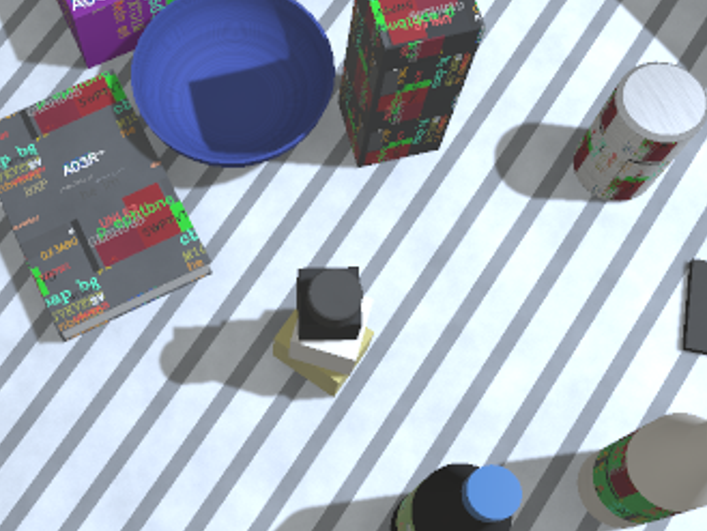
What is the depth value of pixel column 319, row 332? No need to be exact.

about 77 cm

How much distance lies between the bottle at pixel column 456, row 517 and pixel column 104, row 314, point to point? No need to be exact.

about 34 cm

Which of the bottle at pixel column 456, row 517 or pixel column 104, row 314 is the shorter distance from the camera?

the bottle at pixel column 456, row 517

